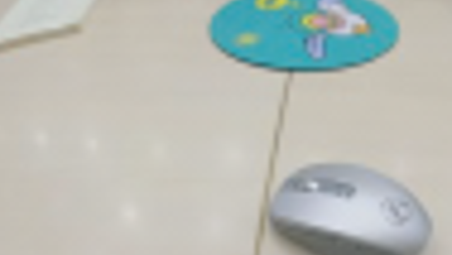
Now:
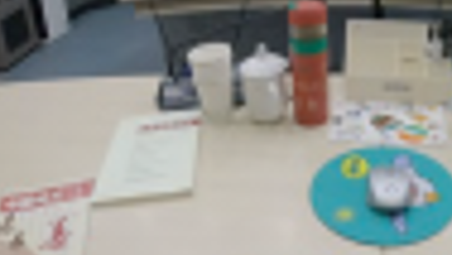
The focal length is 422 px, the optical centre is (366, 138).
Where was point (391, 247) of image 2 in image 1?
[302, 72]
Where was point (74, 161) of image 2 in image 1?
out of view
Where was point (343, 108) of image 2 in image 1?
out of view
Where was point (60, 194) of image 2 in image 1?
out of view
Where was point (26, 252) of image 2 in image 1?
out of view
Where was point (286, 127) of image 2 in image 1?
out of view
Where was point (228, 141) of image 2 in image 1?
out of view
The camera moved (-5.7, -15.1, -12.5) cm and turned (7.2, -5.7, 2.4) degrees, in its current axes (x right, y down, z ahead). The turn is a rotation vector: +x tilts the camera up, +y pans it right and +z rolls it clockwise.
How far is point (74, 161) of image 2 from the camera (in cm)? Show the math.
Same point in image 1: out of view, so can't triangulate
Estimated depth ≈ 65.7 cm
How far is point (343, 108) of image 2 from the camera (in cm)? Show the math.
Same point in image 1: out of view, so can't triangulate
Estimated depth ≈ 82.0 cm
